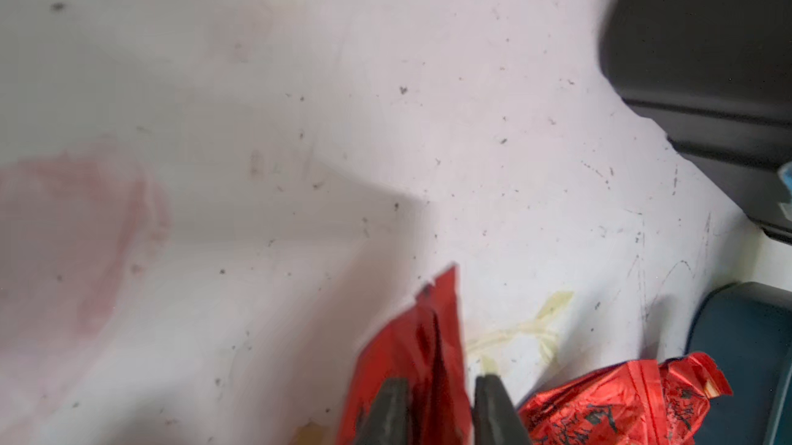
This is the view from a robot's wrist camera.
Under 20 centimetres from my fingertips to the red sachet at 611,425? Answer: yes
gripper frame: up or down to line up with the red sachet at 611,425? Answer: down
